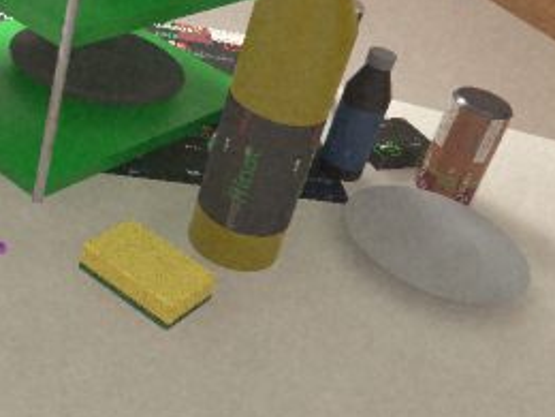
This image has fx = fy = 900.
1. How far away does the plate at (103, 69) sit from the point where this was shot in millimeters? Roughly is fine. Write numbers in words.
one thousand twenty millimetres
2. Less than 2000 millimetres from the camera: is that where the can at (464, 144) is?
yes
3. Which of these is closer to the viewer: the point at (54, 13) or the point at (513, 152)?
the point at (54, 13)
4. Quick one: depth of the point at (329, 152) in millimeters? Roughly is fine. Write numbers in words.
one thousand millimetres
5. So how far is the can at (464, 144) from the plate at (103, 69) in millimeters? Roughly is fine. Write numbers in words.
four hundred nine millimetres
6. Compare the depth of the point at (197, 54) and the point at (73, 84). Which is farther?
the point at (197, 54)
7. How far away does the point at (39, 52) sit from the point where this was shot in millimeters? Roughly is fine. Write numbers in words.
one thousand two millimetres
